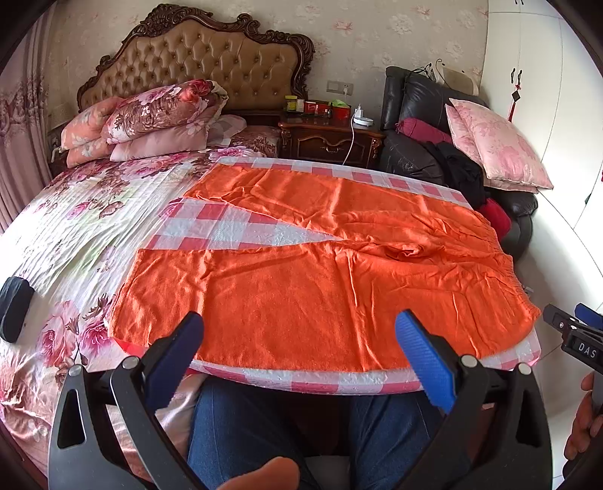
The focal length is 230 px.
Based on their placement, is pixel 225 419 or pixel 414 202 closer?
pixel 225 419

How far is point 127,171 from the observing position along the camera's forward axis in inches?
35.07

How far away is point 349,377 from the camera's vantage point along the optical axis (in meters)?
0.249

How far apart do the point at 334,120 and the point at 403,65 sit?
0.734m

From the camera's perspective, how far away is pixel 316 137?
1.126 metres

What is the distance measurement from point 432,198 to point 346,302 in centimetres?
43.8

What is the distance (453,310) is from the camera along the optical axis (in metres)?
0.315

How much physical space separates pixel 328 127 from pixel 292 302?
1059 millimetres

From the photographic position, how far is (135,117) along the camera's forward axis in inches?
31.78

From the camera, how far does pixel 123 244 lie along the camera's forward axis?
0.535m

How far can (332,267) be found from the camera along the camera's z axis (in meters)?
0.368

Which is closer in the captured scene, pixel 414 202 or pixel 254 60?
pixel 414 202

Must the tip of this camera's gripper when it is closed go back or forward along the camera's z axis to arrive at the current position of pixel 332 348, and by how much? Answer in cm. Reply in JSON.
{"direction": "forward", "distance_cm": 14.5}

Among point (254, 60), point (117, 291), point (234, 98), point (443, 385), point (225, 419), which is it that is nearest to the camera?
point (443, 385)

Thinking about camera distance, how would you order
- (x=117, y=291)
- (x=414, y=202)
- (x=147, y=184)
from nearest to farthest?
(x=117, y=291), (x=414, y=202), (x=147, y=184)

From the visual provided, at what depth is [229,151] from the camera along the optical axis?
102.2cm

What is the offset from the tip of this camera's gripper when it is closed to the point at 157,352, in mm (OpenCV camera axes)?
(-58, 8, -55)

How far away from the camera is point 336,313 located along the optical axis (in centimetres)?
30.9

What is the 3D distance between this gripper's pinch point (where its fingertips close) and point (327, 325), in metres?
0.183

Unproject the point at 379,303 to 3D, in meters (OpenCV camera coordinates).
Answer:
(0.116, 0.080, 0.325)

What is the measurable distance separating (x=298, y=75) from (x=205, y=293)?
1.456 meters

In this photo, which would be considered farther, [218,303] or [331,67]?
[331,67]

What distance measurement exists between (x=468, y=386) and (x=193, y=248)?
0.413m

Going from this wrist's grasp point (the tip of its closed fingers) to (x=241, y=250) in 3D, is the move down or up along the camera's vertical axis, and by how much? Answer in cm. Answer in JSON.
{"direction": "up", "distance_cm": 3.3}

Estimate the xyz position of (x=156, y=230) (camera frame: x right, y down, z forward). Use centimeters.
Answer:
(-29.2, -3.6, 40.9)

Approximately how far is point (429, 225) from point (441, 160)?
63.3 cm

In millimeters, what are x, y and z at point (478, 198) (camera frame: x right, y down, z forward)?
(747, -209, 752)
